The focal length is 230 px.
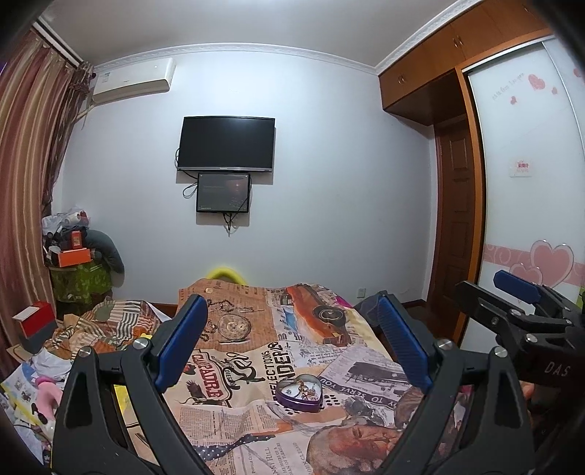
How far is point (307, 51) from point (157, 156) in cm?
162.4

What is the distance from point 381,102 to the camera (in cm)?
180.6

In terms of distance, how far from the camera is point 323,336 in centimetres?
81.9

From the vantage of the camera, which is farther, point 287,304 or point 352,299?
point 352,299

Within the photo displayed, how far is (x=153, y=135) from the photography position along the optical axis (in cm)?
141.7

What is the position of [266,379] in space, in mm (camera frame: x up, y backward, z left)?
(-335, -446, 61)

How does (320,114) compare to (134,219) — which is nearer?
(134,219)

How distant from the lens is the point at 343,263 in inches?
73.82

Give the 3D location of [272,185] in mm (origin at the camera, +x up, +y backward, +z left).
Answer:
(382, -1676, 152)

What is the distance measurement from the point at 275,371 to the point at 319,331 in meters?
0.401

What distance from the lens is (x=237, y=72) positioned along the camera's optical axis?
1.502 meters

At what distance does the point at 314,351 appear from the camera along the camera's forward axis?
1.872 ft

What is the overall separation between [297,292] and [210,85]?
1730 mm

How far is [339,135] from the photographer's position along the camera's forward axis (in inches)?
68.88

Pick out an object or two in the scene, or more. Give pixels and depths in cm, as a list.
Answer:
- heart-shaped tin (299, 392): 37.7 cm
- printed bedspread (292, 365): 50.2 cm

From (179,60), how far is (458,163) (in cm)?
275.5

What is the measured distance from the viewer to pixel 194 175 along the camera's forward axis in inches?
60.54

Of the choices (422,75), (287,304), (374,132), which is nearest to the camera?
(287,304)
